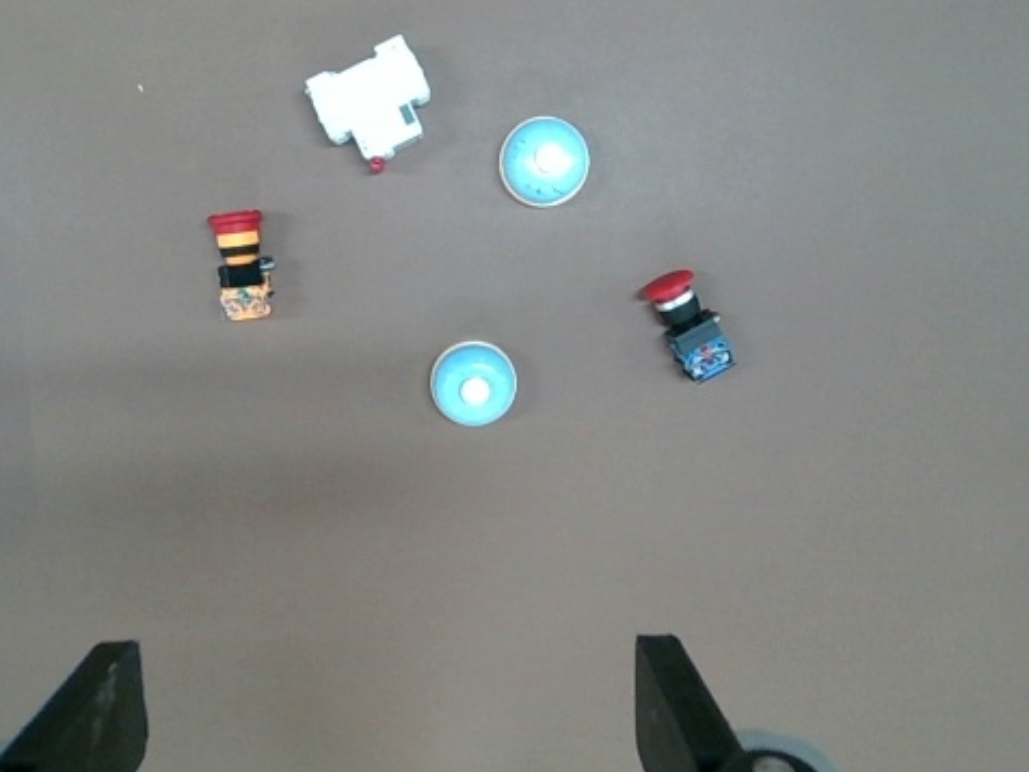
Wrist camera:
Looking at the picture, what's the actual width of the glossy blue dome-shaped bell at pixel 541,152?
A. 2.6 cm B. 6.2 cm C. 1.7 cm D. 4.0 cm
B
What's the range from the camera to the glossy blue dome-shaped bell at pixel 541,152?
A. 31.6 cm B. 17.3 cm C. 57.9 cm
C
